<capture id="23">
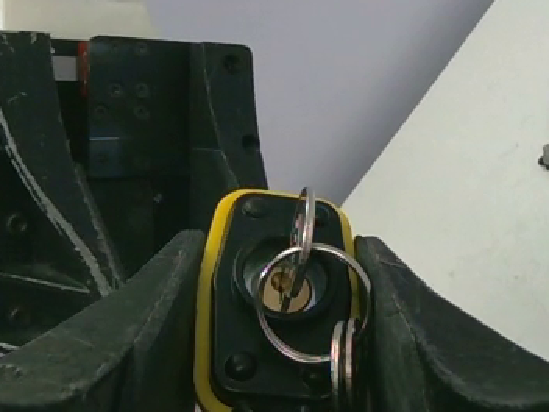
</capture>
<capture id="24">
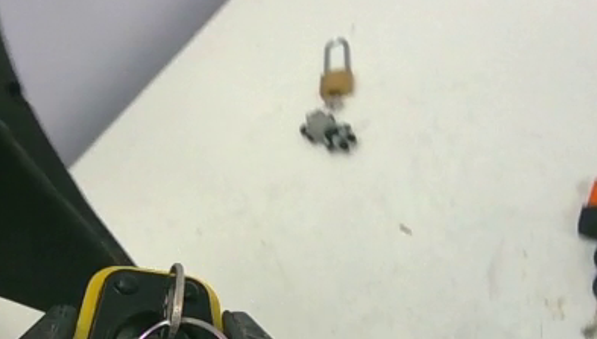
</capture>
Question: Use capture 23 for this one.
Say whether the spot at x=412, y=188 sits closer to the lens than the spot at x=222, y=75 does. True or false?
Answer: False

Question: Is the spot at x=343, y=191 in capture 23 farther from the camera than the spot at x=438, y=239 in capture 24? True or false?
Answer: True

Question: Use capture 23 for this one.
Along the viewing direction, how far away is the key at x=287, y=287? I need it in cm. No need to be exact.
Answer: 13

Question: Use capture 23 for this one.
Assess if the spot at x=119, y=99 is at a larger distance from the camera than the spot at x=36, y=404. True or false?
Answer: True

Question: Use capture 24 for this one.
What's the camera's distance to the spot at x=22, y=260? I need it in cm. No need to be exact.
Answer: 18

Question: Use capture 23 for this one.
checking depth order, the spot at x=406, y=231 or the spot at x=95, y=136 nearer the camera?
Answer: spot at x=95, y=136

